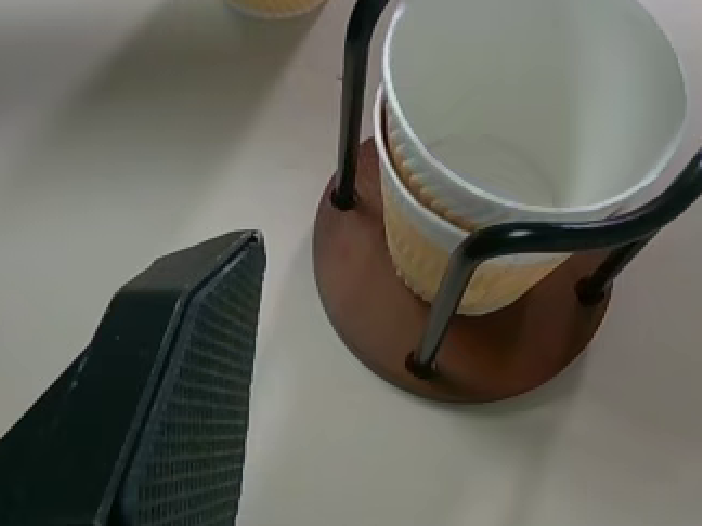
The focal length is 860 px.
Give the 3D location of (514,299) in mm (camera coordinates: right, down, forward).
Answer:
(53, 12, 278)

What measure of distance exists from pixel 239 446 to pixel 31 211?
0.236m

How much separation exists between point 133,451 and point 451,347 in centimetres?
22.9

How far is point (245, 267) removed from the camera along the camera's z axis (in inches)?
3.85

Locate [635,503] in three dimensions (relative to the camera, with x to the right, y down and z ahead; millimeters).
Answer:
(94, 78, 284)

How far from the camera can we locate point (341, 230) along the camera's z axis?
0.299 metres

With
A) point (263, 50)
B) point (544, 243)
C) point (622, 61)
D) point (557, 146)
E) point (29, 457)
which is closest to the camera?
point (29, 457)

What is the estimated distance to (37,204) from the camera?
0.304 m

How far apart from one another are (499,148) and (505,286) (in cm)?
6.9

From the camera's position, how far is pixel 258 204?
0.309m

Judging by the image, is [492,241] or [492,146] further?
[492,146]

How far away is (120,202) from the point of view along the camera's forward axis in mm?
307

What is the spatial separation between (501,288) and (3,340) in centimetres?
16.3

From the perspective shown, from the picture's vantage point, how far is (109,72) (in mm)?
323

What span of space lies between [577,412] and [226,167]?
0.150m

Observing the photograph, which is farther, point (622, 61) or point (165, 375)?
point (622, 61)

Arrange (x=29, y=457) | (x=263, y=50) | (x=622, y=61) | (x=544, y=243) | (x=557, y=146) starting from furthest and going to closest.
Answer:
(x=263, y=50) > (x=557, y=146) > (x=622, y=61) > (x=544, y=243) > (x=29, y=457)

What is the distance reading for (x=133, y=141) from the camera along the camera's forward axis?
0.314 m

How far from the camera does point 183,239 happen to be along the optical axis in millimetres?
304

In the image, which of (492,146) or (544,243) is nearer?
(544,243)

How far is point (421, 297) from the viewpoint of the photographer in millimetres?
290

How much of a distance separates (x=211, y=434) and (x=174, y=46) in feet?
0.890

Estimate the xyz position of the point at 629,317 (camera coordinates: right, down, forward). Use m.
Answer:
(0.099, 0.019, 0.302)
